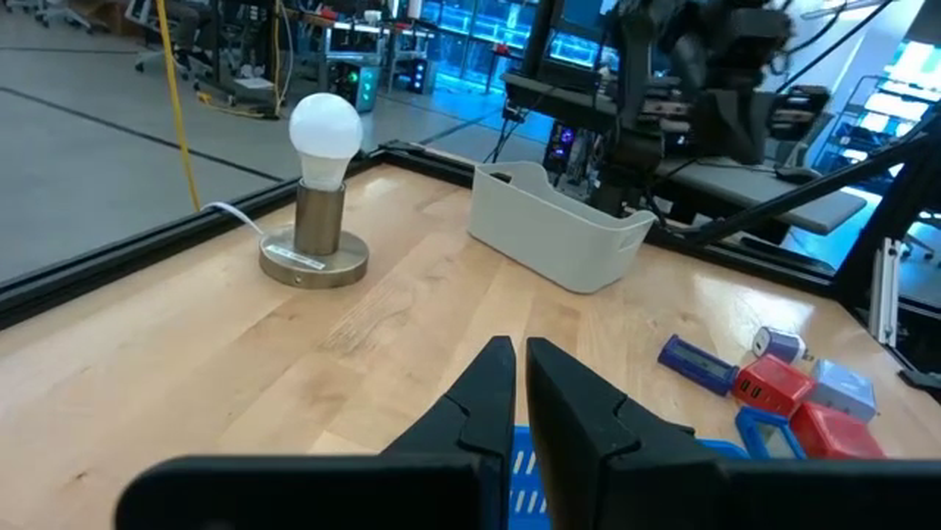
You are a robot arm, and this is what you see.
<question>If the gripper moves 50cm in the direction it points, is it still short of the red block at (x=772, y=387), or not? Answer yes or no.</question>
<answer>No</answer>
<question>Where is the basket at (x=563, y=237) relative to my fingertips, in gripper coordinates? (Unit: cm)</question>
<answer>right by 8.3, down by 8.4, forward by 39.1</answer>
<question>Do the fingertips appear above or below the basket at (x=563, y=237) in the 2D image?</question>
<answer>Below</answer>
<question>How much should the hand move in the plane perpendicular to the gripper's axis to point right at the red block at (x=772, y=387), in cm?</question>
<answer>right by 23.0, down by 16.4</answer>
